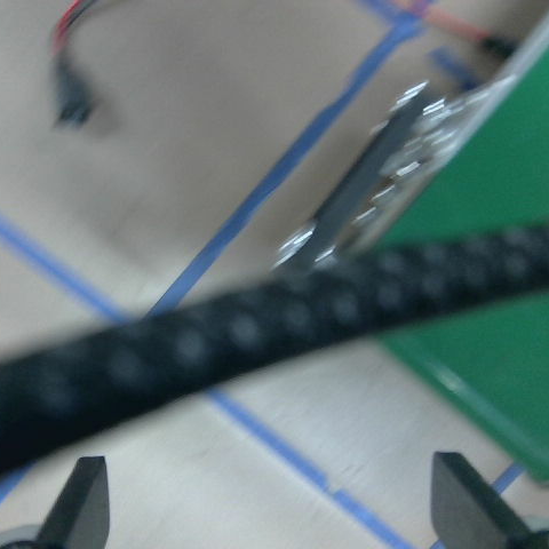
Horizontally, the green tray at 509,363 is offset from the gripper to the right.
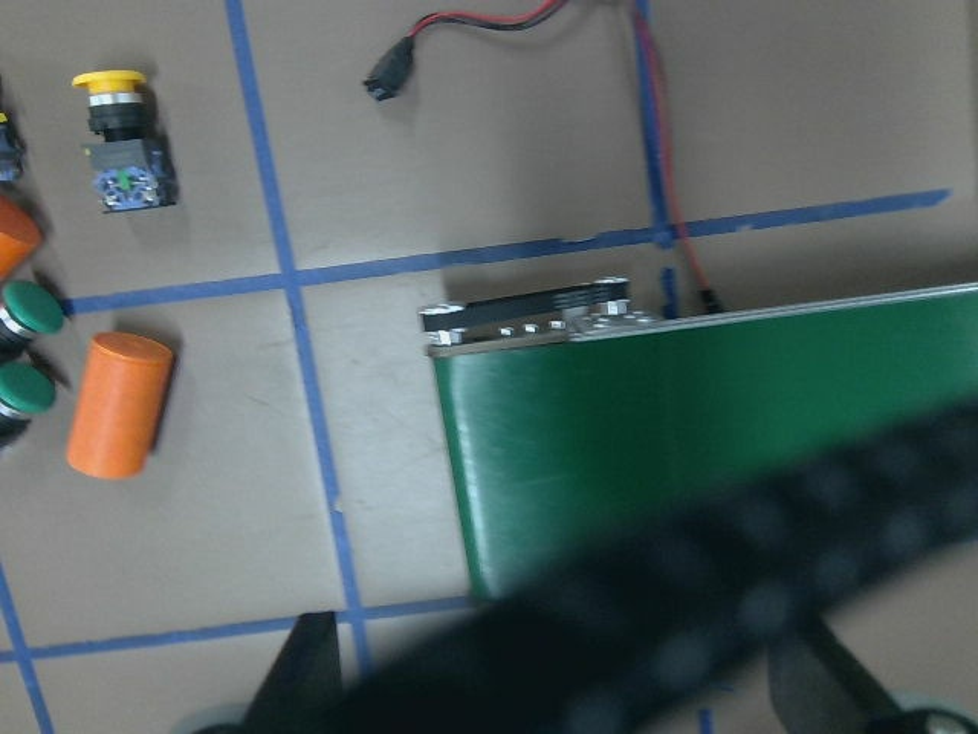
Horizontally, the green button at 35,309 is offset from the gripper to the left.
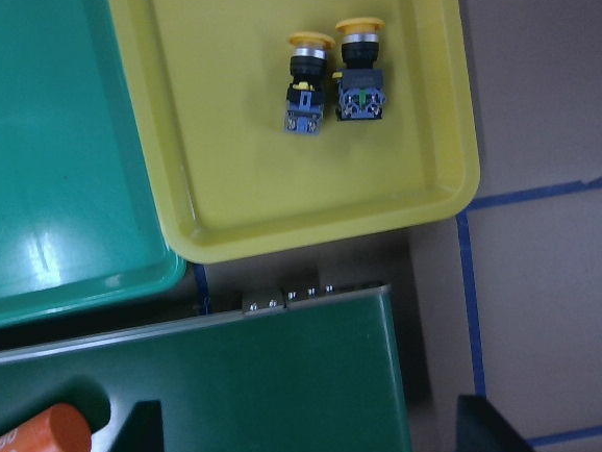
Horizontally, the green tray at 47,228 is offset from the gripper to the left.
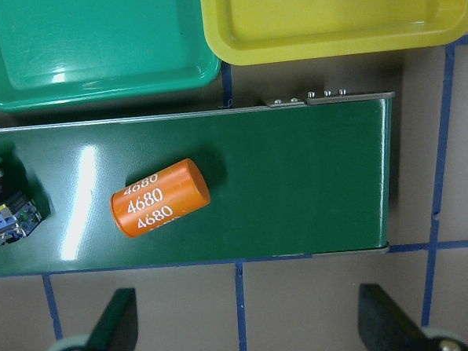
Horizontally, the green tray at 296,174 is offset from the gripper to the right.
